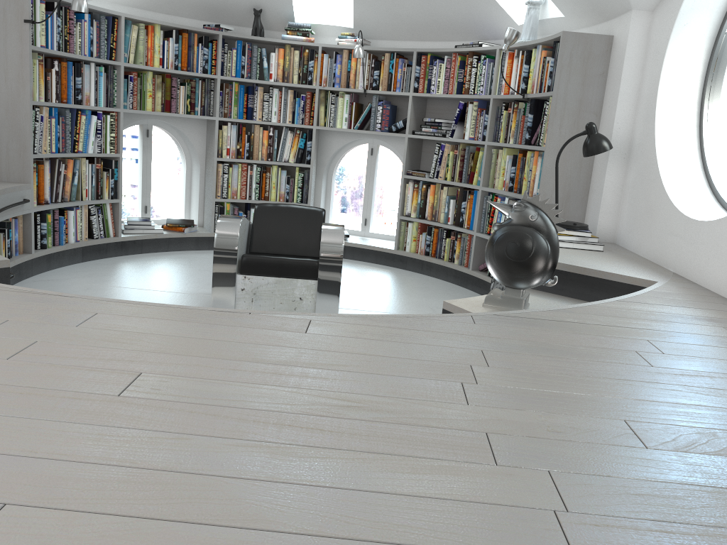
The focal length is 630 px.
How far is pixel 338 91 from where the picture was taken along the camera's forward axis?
6.16m

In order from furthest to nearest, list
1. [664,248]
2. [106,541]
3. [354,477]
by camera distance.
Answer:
[664,248]
[354,477]
[106,541]

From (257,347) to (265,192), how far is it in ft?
15.5

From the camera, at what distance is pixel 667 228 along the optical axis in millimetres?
3467

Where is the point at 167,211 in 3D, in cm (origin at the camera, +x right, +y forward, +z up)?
(-767, 2469, 164)

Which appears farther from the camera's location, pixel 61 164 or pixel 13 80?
pixel 61 164

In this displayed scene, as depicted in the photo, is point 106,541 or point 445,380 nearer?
point 106,541

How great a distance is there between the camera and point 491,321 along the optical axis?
83.9 inches

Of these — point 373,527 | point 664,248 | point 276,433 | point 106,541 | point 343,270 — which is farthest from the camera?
point 343,270

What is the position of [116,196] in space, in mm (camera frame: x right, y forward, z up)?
(-2148, 5463, 499)

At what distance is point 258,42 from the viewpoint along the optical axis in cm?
610

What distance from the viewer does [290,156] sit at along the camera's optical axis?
6.23 meters

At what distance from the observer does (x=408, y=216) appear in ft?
19.8

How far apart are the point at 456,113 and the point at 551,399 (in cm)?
437

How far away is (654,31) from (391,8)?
2.60 metres

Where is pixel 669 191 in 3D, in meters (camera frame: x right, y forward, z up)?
(1.71, 3.51, 0.34)

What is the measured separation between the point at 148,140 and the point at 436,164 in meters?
5.23

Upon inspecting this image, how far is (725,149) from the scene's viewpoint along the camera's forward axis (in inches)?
699

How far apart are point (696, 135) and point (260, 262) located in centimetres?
275

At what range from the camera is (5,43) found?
14.4 ft

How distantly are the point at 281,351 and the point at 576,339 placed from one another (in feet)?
3.15

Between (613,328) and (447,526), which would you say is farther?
(613,328)

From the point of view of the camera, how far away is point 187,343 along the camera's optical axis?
5.47 feet
